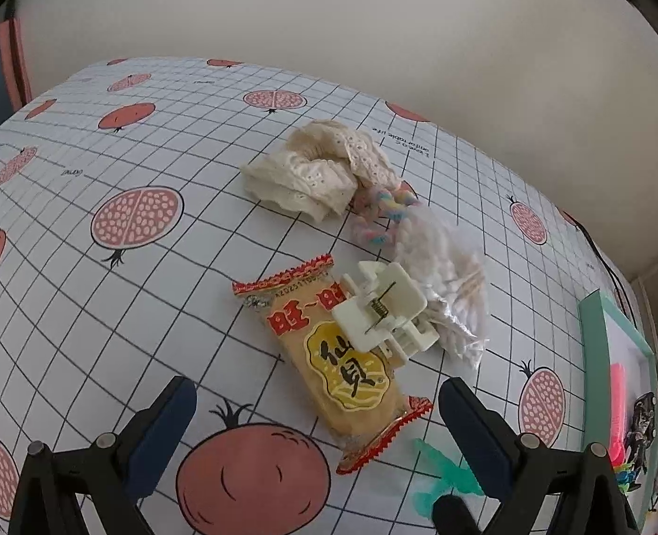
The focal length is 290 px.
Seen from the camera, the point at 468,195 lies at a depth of 262 mm.
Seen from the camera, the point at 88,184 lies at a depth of 170 mm.
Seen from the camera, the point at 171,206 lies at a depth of 172 mm.
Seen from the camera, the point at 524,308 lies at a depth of 196 mm.
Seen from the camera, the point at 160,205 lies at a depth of 171 mm.
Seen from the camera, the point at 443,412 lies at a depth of 93 mm.
